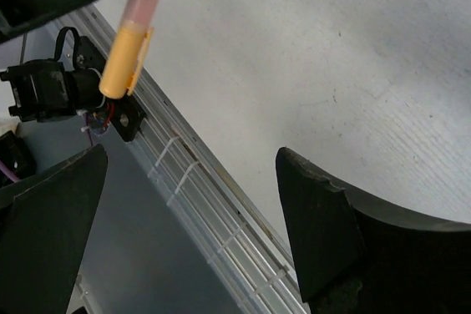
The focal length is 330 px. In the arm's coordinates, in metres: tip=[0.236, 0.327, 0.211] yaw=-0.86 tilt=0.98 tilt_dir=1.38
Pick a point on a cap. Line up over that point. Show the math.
Cap: at (122, 63)
Going straight down, the gripper lands at: (344, 109)
Error right in the image ≈ -0.050 m
Error up in the image ≈ 0.040 m
Image right, in the arm's axes = (cos(yaw), sin(yaw)) = (cos(-0.86), sin(-0.86)) = (0.652, -0.758)
Image up, in the arm's axes = (-sin(yaw), cos(yaw)) = (0.758, 0.652)
Move = error right * image right + error up * image up = -0.050 * (0.652, -0.758) + 0.040 * (0.758, 0.652) = (-0.002, 0.064) m
Goal = tip + move = (0.236, 0.327) + (-0.002, 0.064) = (0.234, 0.391) m
Distance to move = sqrt((-0.002)^2 + 0.064^2) = 0.064 m
Lined up already (within 0.02 m)? 0.064 >= 0.02, so no
